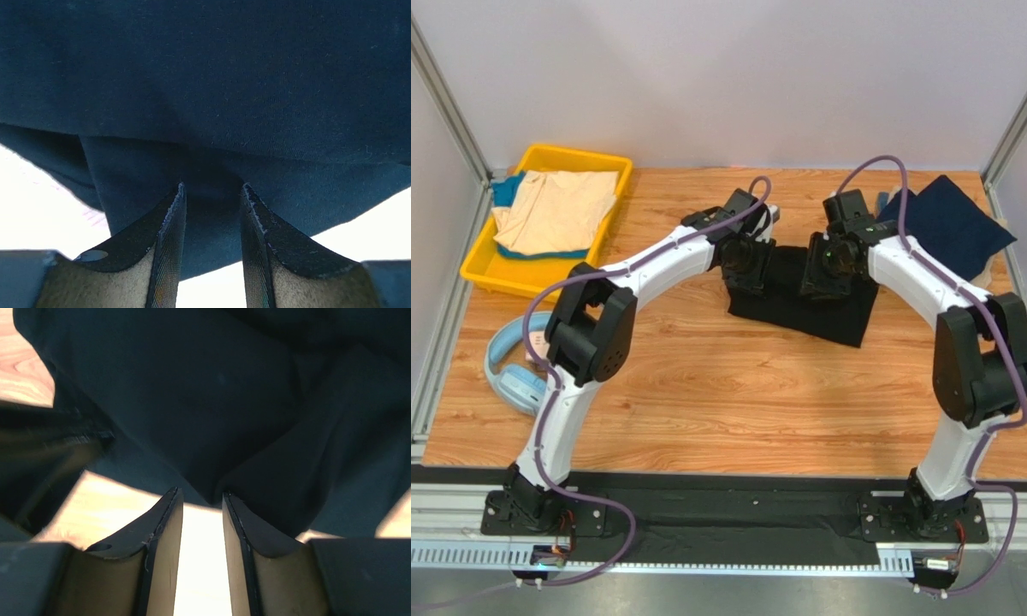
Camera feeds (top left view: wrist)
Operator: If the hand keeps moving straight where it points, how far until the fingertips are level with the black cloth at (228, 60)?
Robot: 0.8 inches or so.
